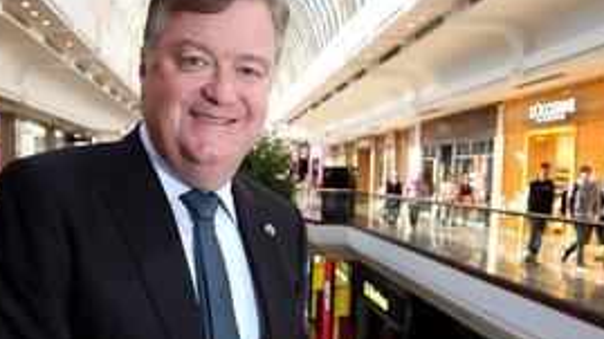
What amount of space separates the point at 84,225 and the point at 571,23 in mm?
14628

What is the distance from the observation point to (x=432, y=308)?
13512mm

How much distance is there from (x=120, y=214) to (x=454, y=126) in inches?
917

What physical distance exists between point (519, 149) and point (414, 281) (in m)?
7.43

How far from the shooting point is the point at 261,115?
1146 millimetres

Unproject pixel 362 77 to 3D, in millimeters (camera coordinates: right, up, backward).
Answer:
(2355, 3852, -25919)

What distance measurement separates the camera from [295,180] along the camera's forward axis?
49.0 feet

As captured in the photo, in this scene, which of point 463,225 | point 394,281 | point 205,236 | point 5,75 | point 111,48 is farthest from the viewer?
point 111,48

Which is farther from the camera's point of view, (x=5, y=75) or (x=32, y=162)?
(x=5, y=75)

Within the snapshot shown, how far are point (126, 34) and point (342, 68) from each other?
18.7 metres

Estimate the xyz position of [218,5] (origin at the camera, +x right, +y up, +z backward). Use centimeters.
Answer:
(-15, 29, -107)

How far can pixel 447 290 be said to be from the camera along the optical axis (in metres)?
11.1

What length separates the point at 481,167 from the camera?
21.0 meters

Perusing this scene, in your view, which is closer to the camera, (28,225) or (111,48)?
(28,225)

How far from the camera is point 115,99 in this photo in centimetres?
3360

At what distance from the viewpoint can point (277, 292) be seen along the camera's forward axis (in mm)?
1217

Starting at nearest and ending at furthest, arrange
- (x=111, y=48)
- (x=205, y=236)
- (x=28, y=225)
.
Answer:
(x=28, y=225), (x=205, y=236), (x=111, y=48)

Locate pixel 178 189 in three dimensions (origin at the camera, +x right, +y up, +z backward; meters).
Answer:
(-0.25, -0.04, -1.16)

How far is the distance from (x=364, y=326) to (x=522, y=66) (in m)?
7.99

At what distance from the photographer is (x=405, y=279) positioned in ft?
44.5

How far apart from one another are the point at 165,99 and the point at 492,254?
9473 millimetres

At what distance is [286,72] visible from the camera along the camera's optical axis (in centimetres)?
5935
